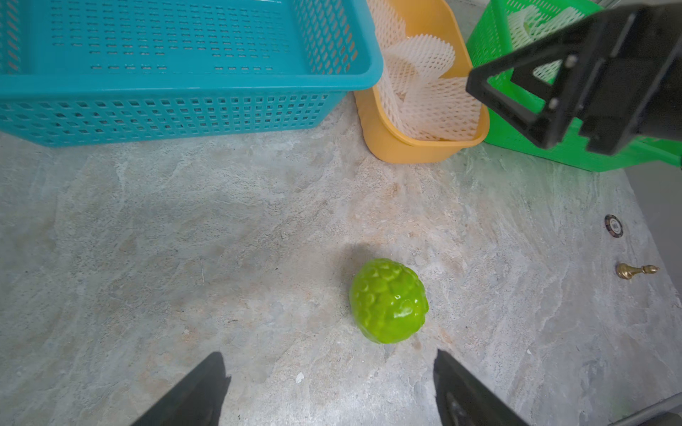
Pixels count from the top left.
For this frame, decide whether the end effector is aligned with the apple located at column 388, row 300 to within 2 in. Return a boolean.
false

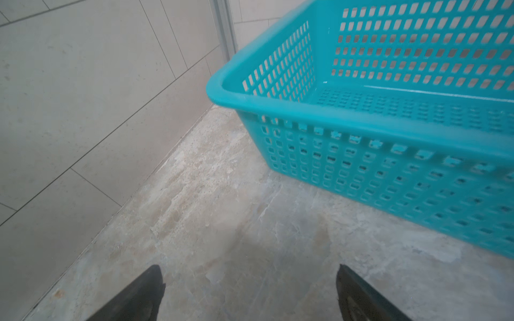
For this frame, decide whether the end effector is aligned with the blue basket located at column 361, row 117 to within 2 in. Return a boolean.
false

